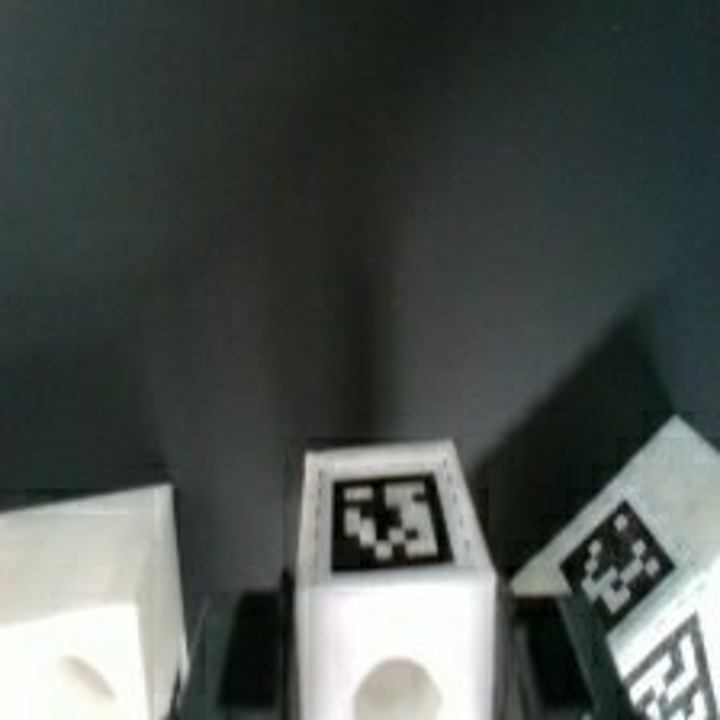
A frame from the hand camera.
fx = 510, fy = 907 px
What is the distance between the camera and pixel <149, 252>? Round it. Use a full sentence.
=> The distance between the lens and pixel <149, 252> is 12 cm.
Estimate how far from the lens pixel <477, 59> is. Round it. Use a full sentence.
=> Looking through the camera, pixel <477, 59> is about 12 cm away.
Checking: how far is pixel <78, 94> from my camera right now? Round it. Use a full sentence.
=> The depth of pixel <78, 94> is 11 cm.
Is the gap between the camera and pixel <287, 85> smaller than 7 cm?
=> no
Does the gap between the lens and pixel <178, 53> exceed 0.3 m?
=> no
